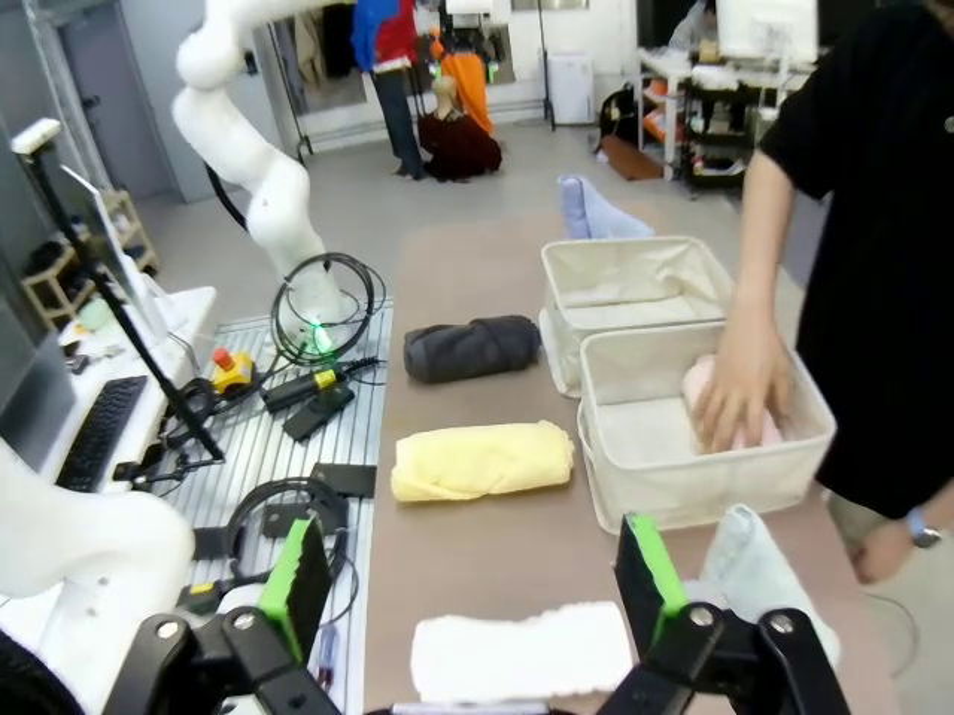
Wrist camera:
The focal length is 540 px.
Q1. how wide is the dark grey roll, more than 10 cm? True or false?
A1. false

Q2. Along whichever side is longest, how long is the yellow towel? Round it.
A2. roughly 22 cm

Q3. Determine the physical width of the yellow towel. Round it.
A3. roughly 8 cm

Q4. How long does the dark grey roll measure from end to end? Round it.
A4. roughly 21 cm

